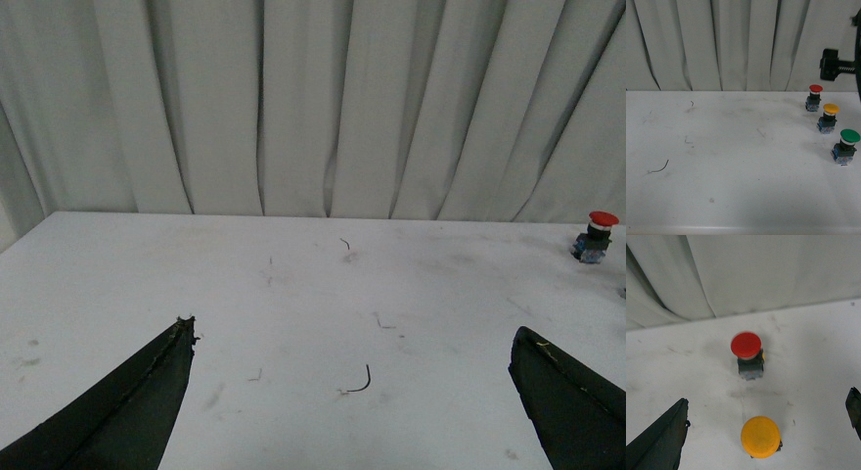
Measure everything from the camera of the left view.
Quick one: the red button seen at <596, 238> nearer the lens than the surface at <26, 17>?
No.
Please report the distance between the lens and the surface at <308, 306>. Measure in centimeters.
It's about 49.6 cm away.
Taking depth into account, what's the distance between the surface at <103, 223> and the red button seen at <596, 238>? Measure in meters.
Roughly 0.790 m.
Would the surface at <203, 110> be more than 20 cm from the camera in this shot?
Yes.
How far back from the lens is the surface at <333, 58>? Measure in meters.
About 0.535 m from the camera.
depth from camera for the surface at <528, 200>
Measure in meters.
Approximately 0.680 m.
